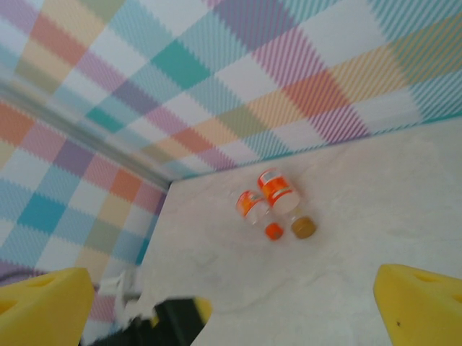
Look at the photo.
**What's the z-distance of the brown cap seen at (304, 228) from the camera? No need to be exact.**
about 48 cm

**Horizontal alignment with the brown cap seen at (304, 228) requires moving which way, left or right?**
right

